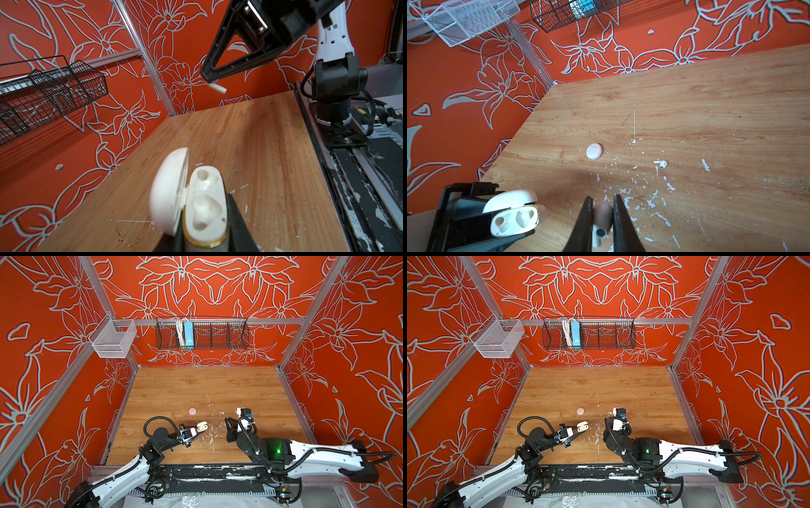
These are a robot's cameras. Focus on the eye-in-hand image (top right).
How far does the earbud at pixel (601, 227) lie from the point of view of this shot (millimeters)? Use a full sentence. From the viewpoint of this photo, the earbud at pixel (601, 227) is 75 millimeters away.
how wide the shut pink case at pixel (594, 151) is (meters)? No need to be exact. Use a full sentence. The shut pink case at pixel (594, 151) is roughly 0.05 meters across.
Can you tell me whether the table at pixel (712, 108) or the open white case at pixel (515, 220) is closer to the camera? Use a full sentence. Comparing the table at pixel (712, 108) and the open white case at pixel (515, 220), the smaller distance from the camera belongs to the open white case.
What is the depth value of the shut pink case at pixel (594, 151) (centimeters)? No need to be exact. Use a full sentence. The distance from the camera to the shut pink case at pixel (594, 151) is 42 centimeters.
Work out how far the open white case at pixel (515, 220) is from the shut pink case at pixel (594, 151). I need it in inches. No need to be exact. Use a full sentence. The distance of the open white case at pixel (515, 220) from the shut pink case at pixel (594, 151) is about 11 inches.
